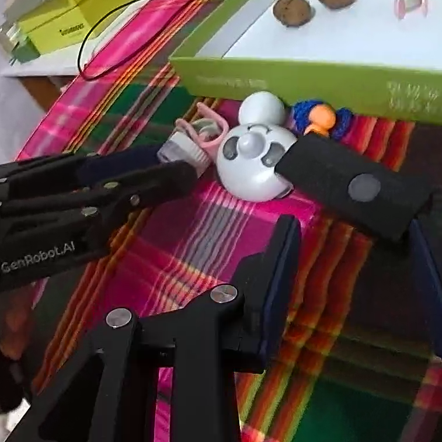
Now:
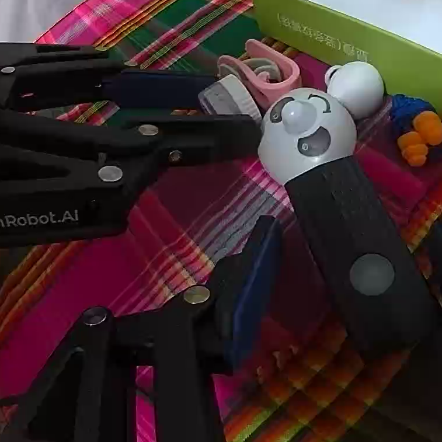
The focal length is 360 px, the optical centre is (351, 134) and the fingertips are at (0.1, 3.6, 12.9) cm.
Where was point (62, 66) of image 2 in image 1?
[41, 169]
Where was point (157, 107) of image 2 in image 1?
[121, 172]
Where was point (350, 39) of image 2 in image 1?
[259, 76]
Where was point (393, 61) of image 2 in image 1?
[296, 79]
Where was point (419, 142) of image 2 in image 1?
[319, 130]
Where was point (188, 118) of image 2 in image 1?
[142, 170]
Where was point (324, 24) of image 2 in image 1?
[238, 71]
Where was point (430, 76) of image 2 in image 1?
[325, 80]
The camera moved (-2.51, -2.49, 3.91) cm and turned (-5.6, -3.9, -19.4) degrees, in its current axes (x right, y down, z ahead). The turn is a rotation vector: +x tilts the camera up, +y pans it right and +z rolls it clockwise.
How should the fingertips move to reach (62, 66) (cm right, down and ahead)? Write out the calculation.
Same point in image 1: (41, 169)
Lens distortion: too large to triangulate
Estimated depth ≈ 11.4 cm
Right of the camera ≈ -12.2 cm
Down from the camera ≈ -2.9 cm
Offset = (right, down, depth) - fingertips = (-12.2, -2.9, 11.4) - (0.1, 3.6, 12.9) = (-12.3, -6.5, -1.5) cm
Between the fingers? no
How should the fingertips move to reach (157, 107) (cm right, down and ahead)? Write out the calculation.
Same point in image 1: (121, 172)
Lens distortion: too large to triangulate
Estimated depth ≈ 14.9 cm
Right of the camera ≈ -9.0 cm
Down from the camera ≈ -1.3 cm
Offset = (right, down, depth) - fingertips = (-9.0, -1.3, 14.9) - (0.1, 3.6, 12.9) = (-9.1, -4.9, 2.0) cm
Between the fingers? no
